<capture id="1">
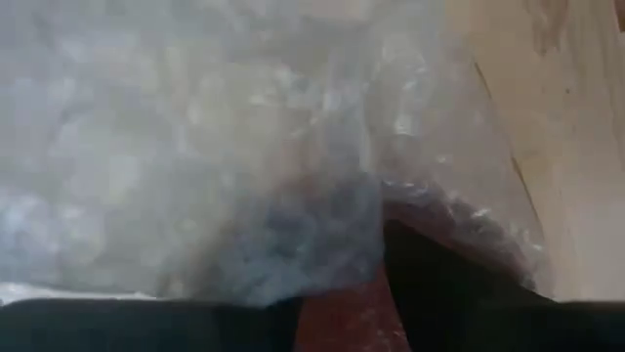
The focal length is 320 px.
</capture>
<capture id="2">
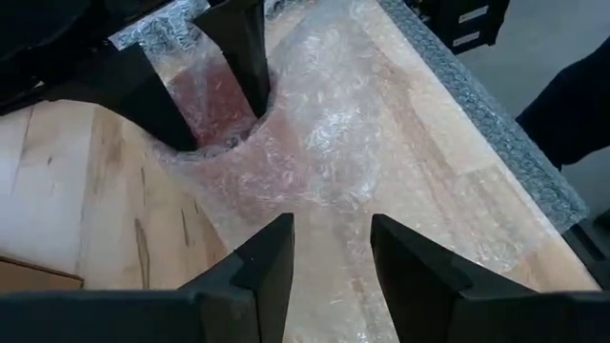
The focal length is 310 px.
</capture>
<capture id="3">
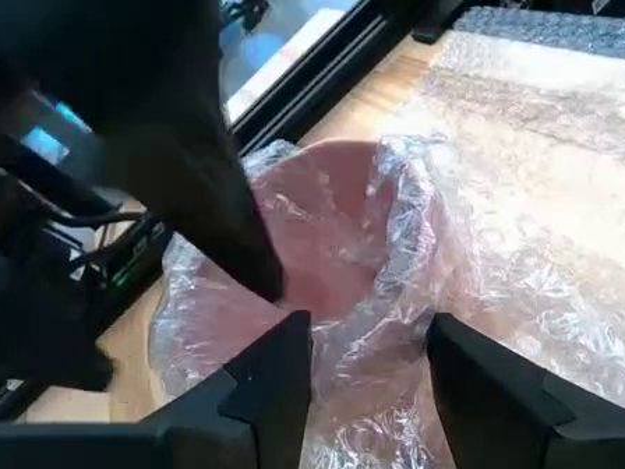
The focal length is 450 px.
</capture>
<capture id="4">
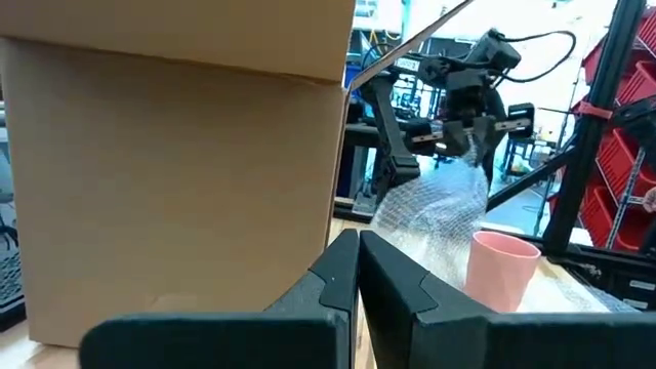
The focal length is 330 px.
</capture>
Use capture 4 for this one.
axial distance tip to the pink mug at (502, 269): 29 cm
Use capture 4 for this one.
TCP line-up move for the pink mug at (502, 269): 22 cm to the right, 20 cm down
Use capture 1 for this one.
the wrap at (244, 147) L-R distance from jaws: 5 cm to the left
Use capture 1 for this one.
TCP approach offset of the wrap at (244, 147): 6 cm
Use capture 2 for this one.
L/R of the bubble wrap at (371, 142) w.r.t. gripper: right
